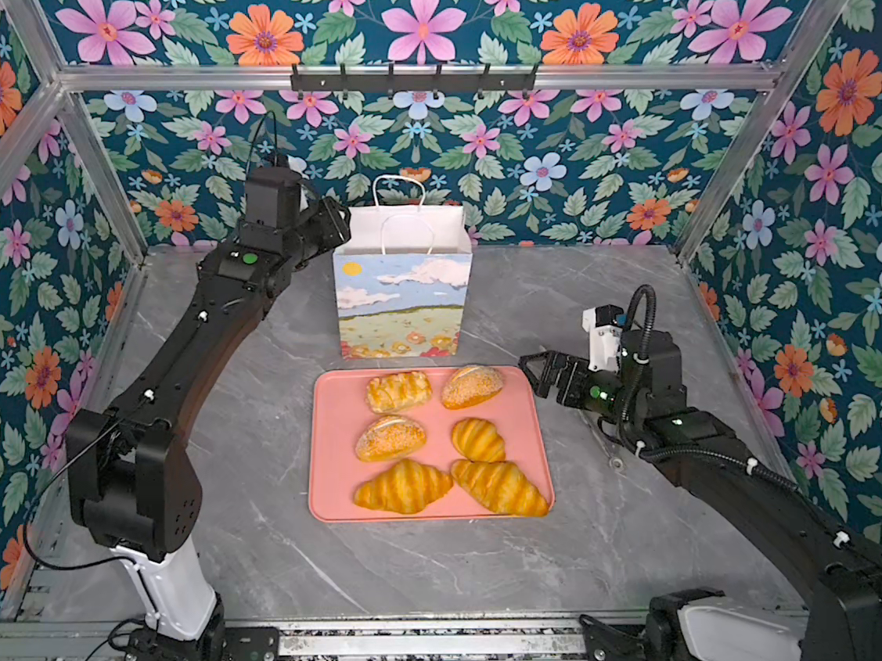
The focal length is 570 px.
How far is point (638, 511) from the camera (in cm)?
88.3
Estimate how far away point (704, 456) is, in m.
0.57
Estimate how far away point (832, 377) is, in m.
0.88
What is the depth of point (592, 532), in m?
0.86
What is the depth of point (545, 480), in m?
0.90
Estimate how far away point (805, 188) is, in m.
0.93
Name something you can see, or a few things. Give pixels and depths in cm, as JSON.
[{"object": "braided bread loaf", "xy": [387, 393], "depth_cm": 96.3}]
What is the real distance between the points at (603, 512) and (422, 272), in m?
0.46
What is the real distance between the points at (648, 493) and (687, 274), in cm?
56.3
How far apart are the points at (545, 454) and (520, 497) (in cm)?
11.1
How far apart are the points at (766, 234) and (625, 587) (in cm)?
65.2
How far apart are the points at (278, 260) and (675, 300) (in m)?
0.87
